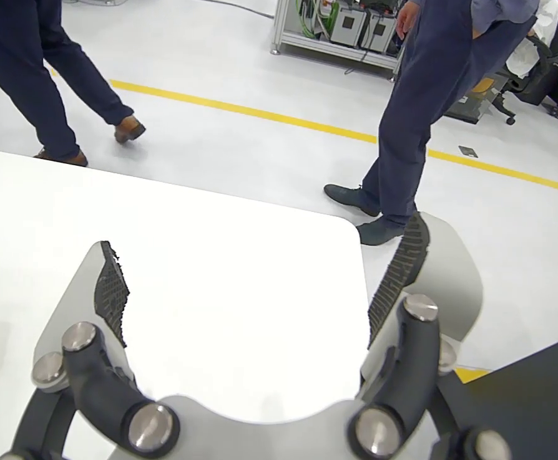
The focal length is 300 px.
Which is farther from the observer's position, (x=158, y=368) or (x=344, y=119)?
(x=344, y=119)

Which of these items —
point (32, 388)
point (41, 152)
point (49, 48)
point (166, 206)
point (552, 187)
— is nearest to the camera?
point (32, 388)

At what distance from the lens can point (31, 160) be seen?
0.439m

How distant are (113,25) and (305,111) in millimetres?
1965

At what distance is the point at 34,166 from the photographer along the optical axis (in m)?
0.432

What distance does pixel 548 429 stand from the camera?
58.8 cm

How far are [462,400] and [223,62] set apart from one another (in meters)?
2.720

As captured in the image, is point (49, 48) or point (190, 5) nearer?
point (49, 48)

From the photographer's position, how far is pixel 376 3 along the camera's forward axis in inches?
106.95

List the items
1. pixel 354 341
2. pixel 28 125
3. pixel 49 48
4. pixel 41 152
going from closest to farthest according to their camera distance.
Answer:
pixel 354 341 < pixel 49 48 < pixel 41 152 < pixel 28 125

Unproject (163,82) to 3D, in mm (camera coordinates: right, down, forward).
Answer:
(-799, -1005, 2009)

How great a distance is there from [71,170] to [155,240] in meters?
0.193

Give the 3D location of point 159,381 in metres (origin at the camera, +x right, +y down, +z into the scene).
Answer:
(-0.115, 0.145, 0.282)

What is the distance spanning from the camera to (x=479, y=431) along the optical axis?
6.6 centimetres

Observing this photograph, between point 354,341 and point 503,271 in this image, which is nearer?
point 354,341

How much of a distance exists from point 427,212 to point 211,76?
68.94 inches

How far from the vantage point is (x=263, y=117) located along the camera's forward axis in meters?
1.923

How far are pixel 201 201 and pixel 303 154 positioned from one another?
4.495 ft

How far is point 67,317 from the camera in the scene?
85 millimetres

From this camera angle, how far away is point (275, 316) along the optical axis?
13.58 inches

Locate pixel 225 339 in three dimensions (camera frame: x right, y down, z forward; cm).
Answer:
(-5.8, 11.7, 31.9)

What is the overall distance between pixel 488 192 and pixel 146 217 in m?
2.035

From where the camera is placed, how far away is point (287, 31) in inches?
101.02
